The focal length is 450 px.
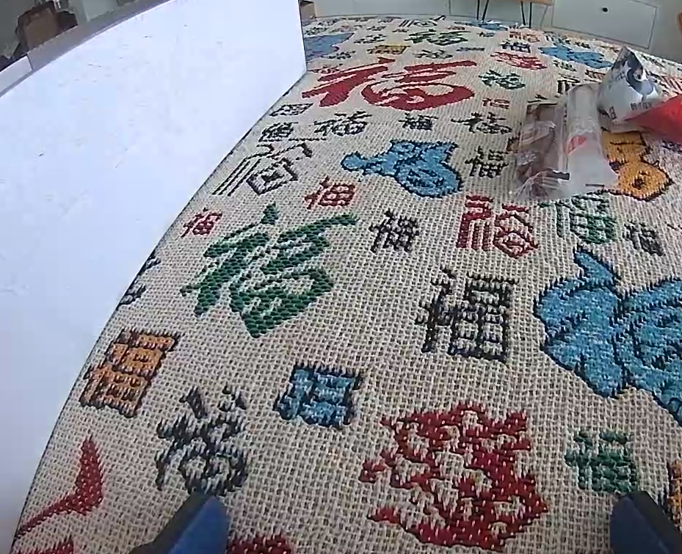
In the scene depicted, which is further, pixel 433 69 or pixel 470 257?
pixel 433 69

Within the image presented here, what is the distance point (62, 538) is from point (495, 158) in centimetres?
24.3

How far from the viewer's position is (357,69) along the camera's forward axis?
34.3 cm

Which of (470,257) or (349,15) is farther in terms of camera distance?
(349,15)

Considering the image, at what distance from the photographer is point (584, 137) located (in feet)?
0.630

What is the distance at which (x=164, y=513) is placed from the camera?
0.108 meters

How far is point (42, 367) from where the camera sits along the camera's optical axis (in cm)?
13.1

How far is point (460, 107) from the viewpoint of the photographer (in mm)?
265

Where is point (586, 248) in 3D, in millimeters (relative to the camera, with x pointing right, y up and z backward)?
(96, 15, -162)

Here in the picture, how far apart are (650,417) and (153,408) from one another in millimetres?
156

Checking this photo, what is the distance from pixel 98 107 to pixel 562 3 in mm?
2710

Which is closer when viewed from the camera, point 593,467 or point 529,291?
point 593,467

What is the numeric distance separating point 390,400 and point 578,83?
316 millimetres

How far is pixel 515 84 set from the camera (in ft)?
0.984

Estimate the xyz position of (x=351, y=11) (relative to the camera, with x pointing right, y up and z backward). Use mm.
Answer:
(-10, 1665, -2472)

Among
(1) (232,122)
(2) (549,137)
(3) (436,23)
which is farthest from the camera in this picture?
(3) (436,23)

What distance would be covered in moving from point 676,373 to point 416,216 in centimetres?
11.7

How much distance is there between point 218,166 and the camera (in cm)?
24.5

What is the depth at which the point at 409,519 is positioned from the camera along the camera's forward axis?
99mm

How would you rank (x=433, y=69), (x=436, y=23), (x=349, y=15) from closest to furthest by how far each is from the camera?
1. (x=433, y=69)
2. (x=436, y=23)
3. (x=349, y=15)

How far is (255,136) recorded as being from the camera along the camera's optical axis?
26.5 cm

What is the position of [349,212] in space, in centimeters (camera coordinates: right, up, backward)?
(0.3, 2.8, -19.3)

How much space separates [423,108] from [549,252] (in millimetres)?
145
